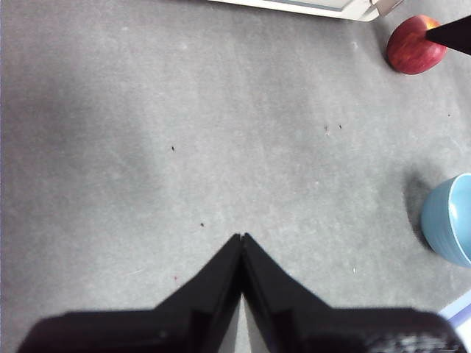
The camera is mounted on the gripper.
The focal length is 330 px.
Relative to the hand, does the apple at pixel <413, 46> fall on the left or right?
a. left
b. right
b
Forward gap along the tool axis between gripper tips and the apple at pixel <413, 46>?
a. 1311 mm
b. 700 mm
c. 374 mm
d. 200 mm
c
